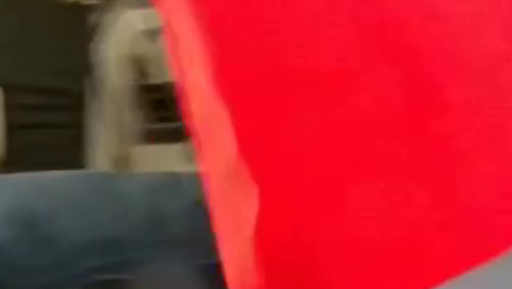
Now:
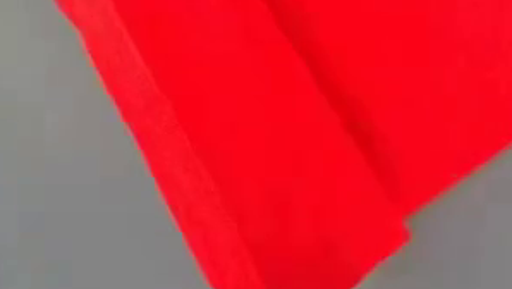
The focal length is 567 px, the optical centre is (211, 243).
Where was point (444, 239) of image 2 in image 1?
out of view
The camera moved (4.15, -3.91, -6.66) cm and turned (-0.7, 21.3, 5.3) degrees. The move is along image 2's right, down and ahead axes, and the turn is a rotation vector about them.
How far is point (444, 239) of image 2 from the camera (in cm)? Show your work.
Same point in image 1: out of view, so can't triangulate
Estimated depth ≈ 26.6 cm
